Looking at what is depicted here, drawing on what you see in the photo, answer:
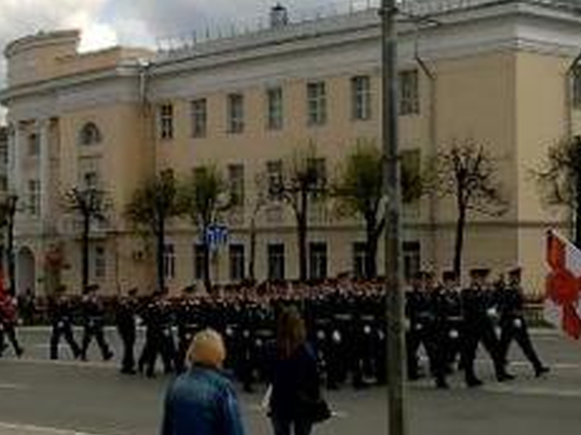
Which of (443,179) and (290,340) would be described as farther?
(443,179)

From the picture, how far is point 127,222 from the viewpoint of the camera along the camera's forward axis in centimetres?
6541

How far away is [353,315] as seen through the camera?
75.2 ft

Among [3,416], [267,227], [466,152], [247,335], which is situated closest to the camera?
[3,416]

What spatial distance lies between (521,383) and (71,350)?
1567cm

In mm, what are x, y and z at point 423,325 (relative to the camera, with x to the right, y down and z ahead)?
(2064, 1674, 22631)

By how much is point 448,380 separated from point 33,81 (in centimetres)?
5172

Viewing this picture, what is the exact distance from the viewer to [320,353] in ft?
75.4

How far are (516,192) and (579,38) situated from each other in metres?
6.53

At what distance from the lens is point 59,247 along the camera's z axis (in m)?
69.8

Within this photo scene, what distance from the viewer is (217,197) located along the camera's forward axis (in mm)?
59956

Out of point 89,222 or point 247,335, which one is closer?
point 247,335

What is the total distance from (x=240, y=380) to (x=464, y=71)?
30.3m

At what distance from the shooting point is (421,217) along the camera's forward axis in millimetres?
54165

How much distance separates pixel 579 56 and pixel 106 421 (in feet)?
123

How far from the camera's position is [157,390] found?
77.6 ft

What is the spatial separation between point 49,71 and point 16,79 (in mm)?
3127

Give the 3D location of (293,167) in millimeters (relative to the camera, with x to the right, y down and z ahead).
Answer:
(100, -2011, 58103)

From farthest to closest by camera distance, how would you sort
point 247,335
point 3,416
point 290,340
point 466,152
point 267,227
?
point 267,227 > point 466,152 > point 247,335 > point 3,416 > point 290,340

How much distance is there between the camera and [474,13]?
169 feet

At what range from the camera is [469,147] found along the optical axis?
51722mm

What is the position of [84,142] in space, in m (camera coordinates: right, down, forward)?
(-9.71, -3.55, 68.28)

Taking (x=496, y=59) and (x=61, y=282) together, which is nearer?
(x=496, y=59)
